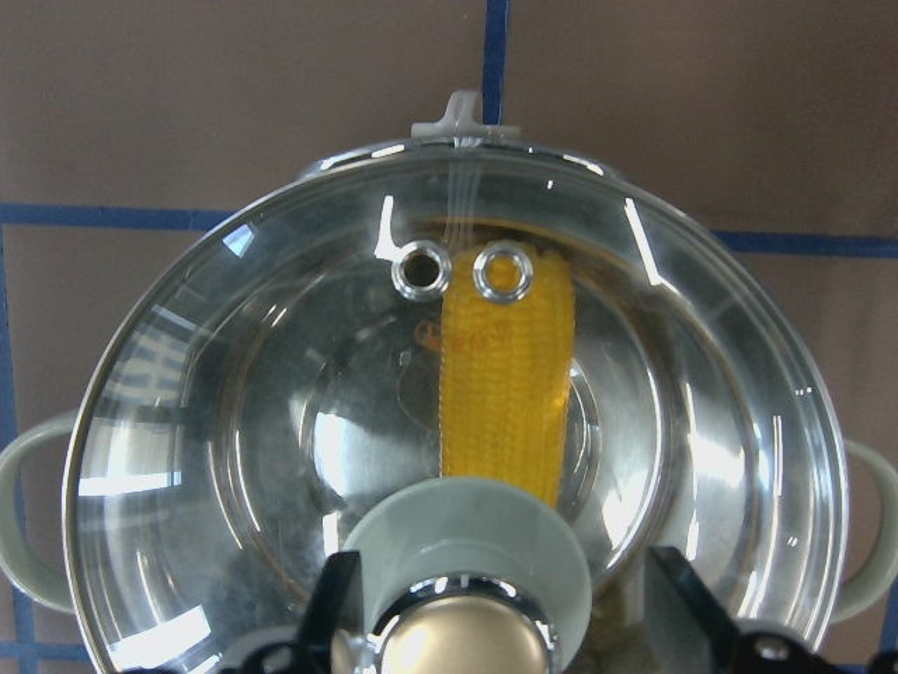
So how far away from us is the lid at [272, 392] in this picture? Measure in cm. Format: JSON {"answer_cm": 25.7}
how far ahead of the gripper tips is the corn along its axis
Measure in cm. Format: JSON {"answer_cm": 7.9}
how about the corn, up or down from the tool axis in the gripper cam? Format: JSON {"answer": "up"}
sideways and vertical correction to aim the gripper at the lid? Measure in cm. Format: JSON Count left and down as positive. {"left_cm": 8.4, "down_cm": -2.8}
how much do we shift the wrist sideways to center the fingers on the corn
Measure in cm. Format: JSON Use signs: + is left. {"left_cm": -0.8}
